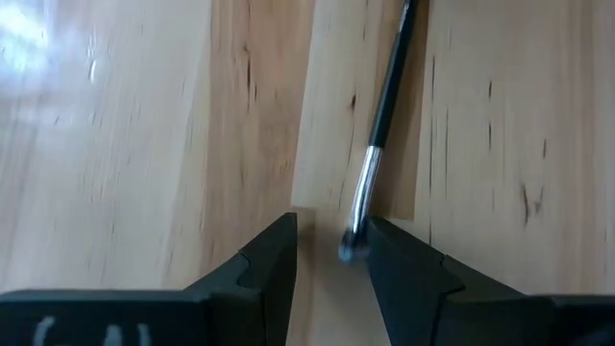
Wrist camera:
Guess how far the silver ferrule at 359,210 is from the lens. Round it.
11 cm
